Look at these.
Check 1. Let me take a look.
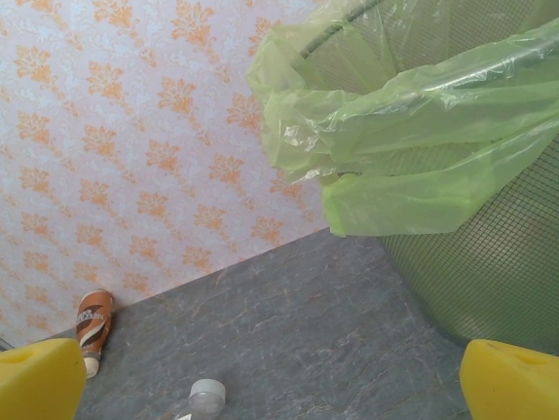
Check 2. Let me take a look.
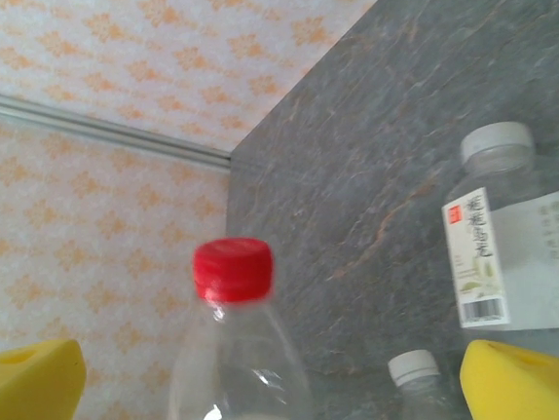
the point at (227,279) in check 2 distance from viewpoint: 14.0 centimeters
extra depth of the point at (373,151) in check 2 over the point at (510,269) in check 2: 15.1 centimeters
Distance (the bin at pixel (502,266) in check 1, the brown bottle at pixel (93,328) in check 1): 63.5 centimeters
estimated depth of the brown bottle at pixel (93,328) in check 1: 64.5 centimeters
